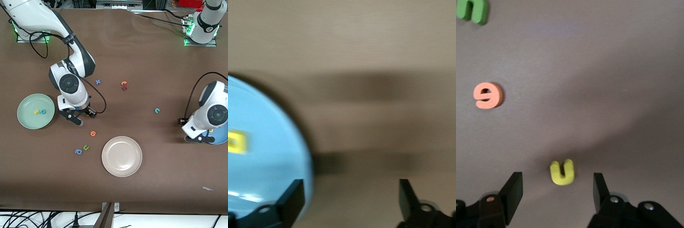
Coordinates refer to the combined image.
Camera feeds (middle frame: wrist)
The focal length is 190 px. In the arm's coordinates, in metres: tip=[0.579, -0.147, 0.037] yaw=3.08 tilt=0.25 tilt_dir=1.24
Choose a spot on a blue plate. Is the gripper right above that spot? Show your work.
Blue plate: pixel (256, 165)
Going straight down, the gripper lands at: (356, 157)
Error right in the image ≈ -0.116 m
Error up in the image ≈ -0.009 m
Image right, in the arm's axes = (cos(yaw), sin(yaw)) = (cos(3.08), sin(3.08)) = (-0.998, 0.062)
Image up, in the arm's axes = (-sin(yaw), cos(yaw)) = (-0.062, -0.998)
Move = error right × image right + error up × image up = -0.116 × (-0.998, 0.062) + (-0.009) × (-0.062, -0.998) = (0.116, 0.002) m
Goal = tip + move = (0.579, -0.147) + (0.116, 0.002) = (0.695, -0.145) m
Distance to move = √(0.116² + 0.002²) = 0.116 m
Lined up (within 0.02 m)? 0.116 ≥ 0.02, so no
